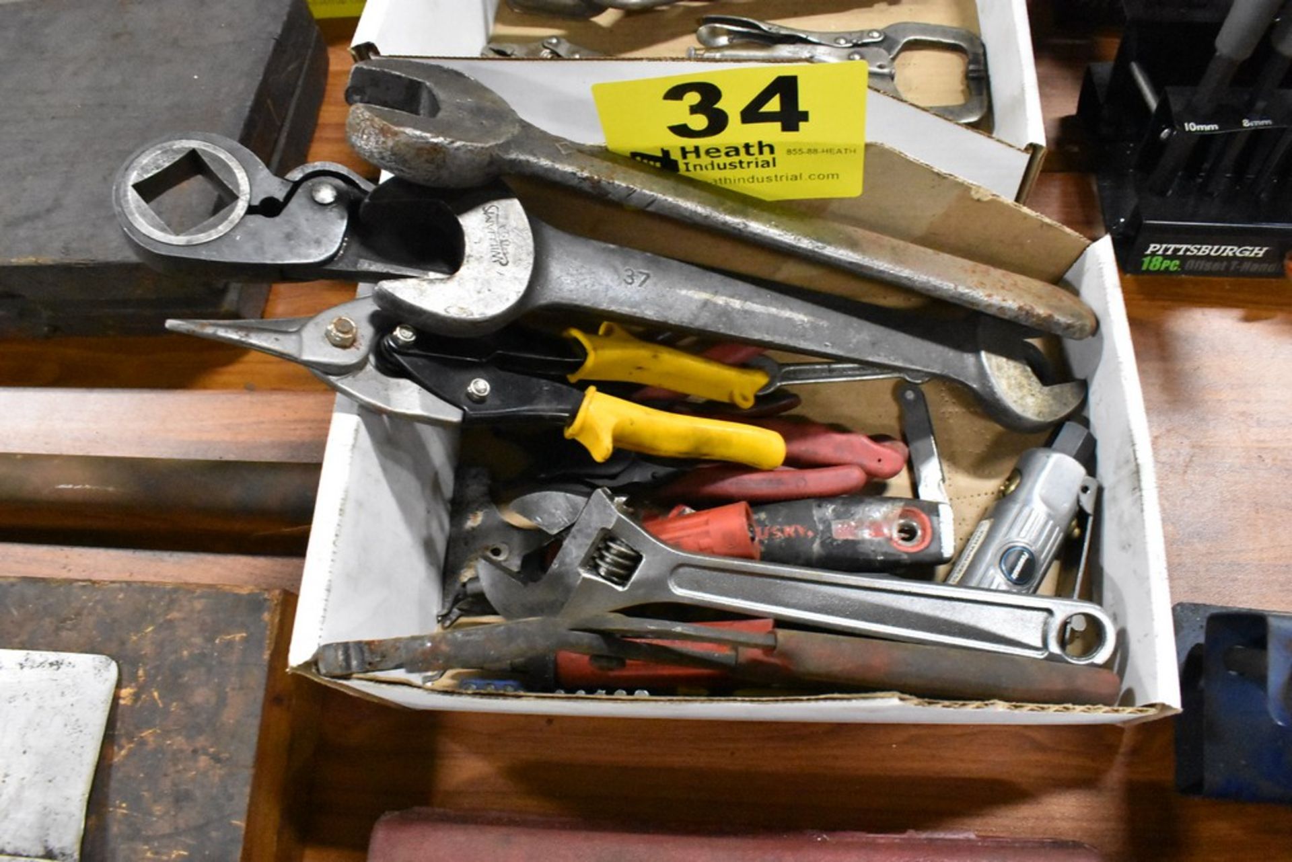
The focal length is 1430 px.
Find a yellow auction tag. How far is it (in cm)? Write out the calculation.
Position in the image: (747, 126)
Edges: (597, 112), (863, 136)
Size in pixels = √((863 − 597)² + (136 − 112)²) = 267 px
Physical size ≈ 12.7 cm
Depth = focal length × physical size ÷ size in pixels = 1430 × 12.7 ÷ 267 = 68.0 cm
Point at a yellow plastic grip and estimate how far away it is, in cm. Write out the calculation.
Position in the image: (671, 432)
Edges: (575, 419), (784, 450)
Size in pixels = √((784 − 575)² + (450 − 419)²) = 211 px
Physical size ≈ 10.2 cm
Depth = focal length × physical size ÷ size in pixels = 1430 × 10.2 ÷ 211 = 69.1 cm
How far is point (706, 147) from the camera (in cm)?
69.2
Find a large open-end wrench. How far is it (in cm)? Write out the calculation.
Position in the image: (496, 144)
Edges: (346, 98), (1091, 320)
Size in pixels = √((1091 − 346)² + (320 − 98)²) = 777 px
Physical size ≈ 37.3 cm
Depth = focal length × physical size ÷ size in pixels = 1430 × 37.3 ÷ 777 = 68.6 cm
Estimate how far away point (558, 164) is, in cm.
67.7
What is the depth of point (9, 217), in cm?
79.8
